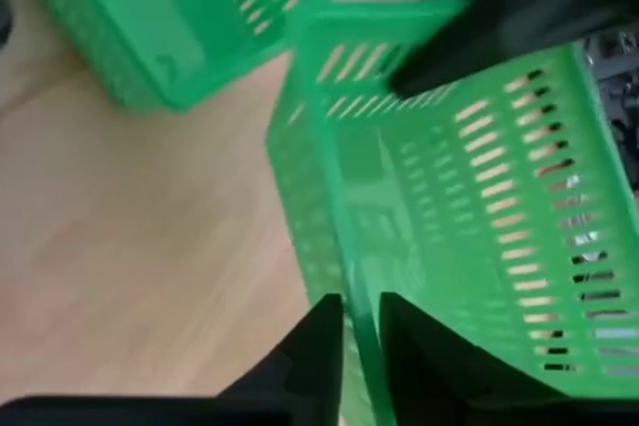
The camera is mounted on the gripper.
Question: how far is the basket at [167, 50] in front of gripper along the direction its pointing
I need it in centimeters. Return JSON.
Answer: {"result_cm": 13.4}

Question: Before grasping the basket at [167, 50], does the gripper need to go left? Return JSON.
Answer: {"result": true}

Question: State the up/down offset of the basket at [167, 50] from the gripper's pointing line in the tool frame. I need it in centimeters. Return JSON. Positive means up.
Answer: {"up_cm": 7.0}

